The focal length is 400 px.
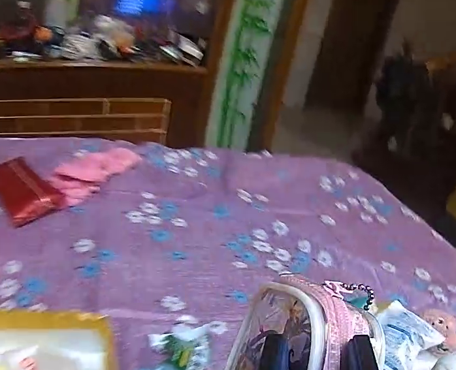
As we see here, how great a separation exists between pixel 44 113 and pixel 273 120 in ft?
2.659

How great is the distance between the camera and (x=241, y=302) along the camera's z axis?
412 millimetres

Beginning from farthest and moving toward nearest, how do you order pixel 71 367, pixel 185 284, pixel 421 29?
pixel 421 29 → pixel 185 284 → pixel 71 367

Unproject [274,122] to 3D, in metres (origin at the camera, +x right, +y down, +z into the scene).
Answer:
(0.167, -0.234, 1.475)

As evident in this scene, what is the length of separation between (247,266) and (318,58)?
462.3cm

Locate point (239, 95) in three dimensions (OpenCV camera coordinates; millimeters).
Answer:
(35, -339, 1502)

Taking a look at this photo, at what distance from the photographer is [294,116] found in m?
4.510

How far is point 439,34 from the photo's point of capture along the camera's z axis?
399.9 cm

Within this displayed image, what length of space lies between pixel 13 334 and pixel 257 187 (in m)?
0.478

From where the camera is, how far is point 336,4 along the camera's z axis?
14.306ft

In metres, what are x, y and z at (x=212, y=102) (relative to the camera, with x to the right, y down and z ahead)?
(-0.064, -0.310, 1.487)

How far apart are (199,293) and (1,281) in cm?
22.3

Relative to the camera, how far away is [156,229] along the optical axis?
518 mm

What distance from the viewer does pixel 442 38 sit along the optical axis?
3.998 meters

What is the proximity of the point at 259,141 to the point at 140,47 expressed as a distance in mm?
576

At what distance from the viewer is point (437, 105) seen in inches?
124.10

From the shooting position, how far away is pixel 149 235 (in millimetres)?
502

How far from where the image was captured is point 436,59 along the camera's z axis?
3022mm

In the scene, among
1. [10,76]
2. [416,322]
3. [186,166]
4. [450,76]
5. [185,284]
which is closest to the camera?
[416,322]

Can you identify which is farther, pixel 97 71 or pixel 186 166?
pixel 97 71

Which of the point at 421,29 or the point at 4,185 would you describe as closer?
the point at 4,185

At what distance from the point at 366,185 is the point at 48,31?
3.443 ft

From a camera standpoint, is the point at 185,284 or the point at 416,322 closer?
the point at 416,322
